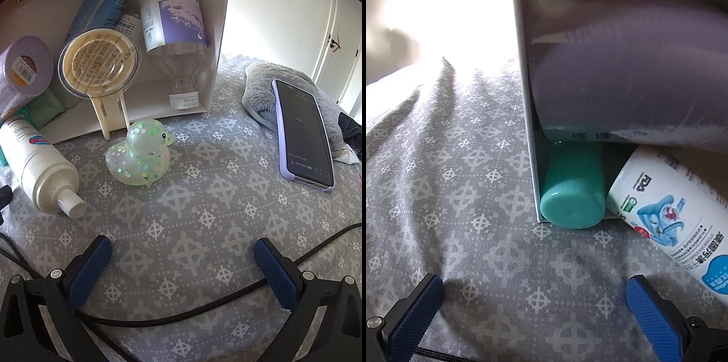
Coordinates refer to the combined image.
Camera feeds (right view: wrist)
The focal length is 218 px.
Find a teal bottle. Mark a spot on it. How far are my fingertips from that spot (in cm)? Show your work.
Where the fingertips would meet: pixel (533, 270), depth ≈ 13.1 cm
Teal bottle: pixel (573, 193), depth ≈ 9.4 cm
Ahead = object depth − fingertip depth = 9.4 − 13.1 = -3.7 cm
Right of the fingertips ≈ 1.7 cm
Down from the fingertips ≈ -4.4 cm
Straight-line distance = √(ahead² + right² + down²) = √((-3.7)² + 1.7² + (-4.4)²) = 6.0 cm
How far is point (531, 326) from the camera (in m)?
0.093
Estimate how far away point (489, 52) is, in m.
0.415
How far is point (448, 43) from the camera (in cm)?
84.9
